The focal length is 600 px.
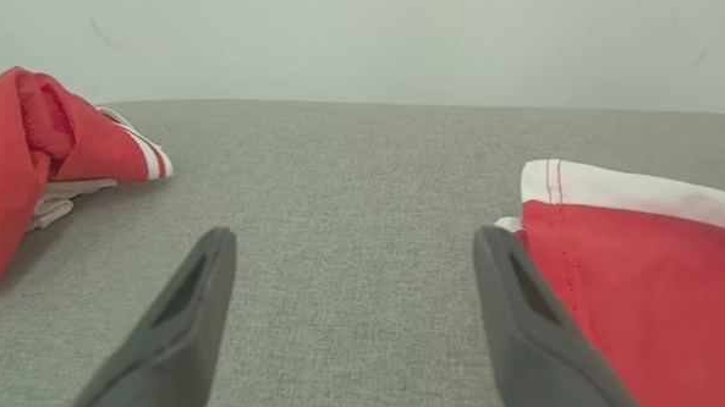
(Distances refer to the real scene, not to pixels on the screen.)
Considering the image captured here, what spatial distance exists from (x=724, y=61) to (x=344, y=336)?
1.730 ft

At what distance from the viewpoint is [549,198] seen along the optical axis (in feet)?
0.874

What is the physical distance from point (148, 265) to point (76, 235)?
0.056 metres

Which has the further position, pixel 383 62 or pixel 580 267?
pixel 383 62

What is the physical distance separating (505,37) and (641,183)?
357 millimetres

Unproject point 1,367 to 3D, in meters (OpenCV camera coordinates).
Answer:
(-0.150, 0.068, 0.236)

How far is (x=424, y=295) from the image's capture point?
0.849 ft

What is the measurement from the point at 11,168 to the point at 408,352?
0.200m

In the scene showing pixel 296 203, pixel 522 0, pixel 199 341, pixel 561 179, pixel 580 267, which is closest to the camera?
pixel 199 341

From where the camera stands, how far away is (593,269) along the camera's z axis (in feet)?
0.756

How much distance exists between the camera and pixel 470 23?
579mm

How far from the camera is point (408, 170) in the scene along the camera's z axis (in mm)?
353

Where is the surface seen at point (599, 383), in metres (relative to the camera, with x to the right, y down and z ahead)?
(0.030, 0.023, 0.075)

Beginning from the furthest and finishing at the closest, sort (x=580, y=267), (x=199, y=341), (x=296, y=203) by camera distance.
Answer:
1. (x=296, y=203)
2. (x=580, y=267)
3. (x=199, y=341)

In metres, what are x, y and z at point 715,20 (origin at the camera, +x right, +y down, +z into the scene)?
(0.330, -0.172, 0.562)

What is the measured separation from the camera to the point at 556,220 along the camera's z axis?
0.255 metres

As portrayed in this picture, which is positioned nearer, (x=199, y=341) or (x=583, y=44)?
(x=199, y=341)

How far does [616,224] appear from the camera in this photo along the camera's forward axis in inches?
9.92

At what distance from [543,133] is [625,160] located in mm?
60

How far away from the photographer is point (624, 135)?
394 millimetres

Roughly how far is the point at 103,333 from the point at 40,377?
0.096 ft

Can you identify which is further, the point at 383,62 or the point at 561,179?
the point at 383,62

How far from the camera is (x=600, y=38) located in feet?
1.895
